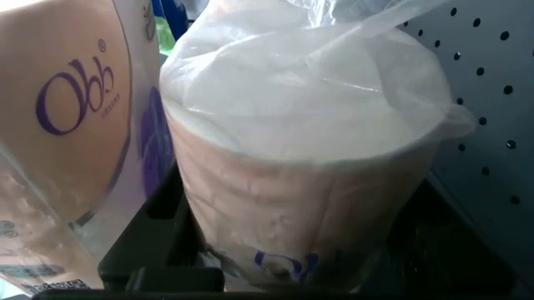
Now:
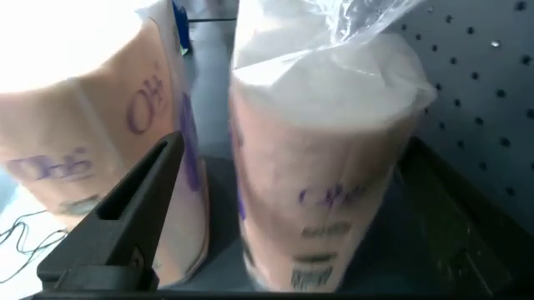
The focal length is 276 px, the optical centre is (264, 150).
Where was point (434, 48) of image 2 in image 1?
[456, 57]
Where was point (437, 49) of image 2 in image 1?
[460, 57]
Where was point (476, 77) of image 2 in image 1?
[509, 91]
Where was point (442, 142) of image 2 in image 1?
[462, 167]
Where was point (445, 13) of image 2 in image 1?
[473, 16]
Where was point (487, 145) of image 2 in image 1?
[521, 175]
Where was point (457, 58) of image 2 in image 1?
[485, 69]
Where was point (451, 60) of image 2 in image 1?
[478, 71]
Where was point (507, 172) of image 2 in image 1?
out of view
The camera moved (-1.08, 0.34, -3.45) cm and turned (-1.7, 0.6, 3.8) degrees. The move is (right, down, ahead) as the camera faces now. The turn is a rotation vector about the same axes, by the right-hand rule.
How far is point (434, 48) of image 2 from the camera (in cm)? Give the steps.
In image 1: (456, 57)
Lens distortion: small
With the camera's turn undone = (456, 57) rotated by (1.7, -0.6, -3.8) degrees = (447, 36)
Disparity in x = 447 - 434 = 13 px
Pixels from centre = 447 - 264 = 183 px
Depth = (focal length * move right - pixels from centre * move ahead) / disparity = (276 * (-1.08) - 183 * (-3.45)) / 13 = (-298.08 - (-631.35)) / 13 = 333.27 / 13 = 25.6 cm
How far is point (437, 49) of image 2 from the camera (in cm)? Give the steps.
In image 1: (460, 57)
Lens distortion: small
With the camera's turn undone = (460, 57) rotated by (1.7, -0.6, -3.8) degrees = (451, 36)
Disparity in x = 451 - 437 = 14 px
Pixels from centre = 451 - 264 = 187 px
Depth = (focal length * move right - pixels from centre * move ahead) / disparity = (276 * (-1.08) - 187 * (-3.45)) / 14 = (-298.08 - (-645.15)) / 14 = 347.07 / 14 = 24.8 cm
